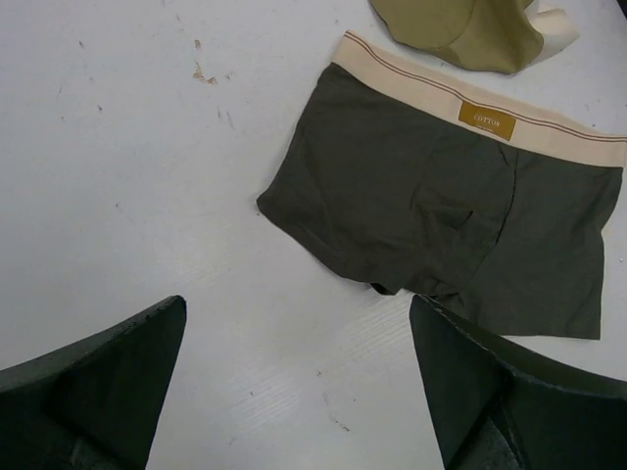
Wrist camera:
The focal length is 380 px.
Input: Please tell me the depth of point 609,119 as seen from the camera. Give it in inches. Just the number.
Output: 15.5
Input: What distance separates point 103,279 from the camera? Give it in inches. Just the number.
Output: 12.9
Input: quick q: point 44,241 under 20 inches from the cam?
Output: yes
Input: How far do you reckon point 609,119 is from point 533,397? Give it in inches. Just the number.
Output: 17.7
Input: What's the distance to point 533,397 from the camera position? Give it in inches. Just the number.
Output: 2.6
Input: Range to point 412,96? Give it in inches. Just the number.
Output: 14.6
